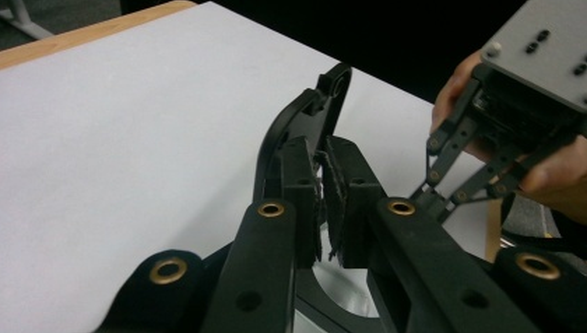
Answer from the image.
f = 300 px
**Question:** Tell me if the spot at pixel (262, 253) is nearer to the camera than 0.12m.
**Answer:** yes

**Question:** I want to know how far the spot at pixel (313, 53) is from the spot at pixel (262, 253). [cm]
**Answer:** 47.3

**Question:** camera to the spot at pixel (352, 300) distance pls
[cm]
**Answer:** 22.7

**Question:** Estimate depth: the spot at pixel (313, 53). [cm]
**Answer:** 48.8

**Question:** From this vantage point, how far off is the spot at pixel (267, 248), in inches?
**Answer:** 2.5

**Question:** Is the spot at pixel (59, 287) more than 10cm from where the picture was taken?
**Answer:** yes

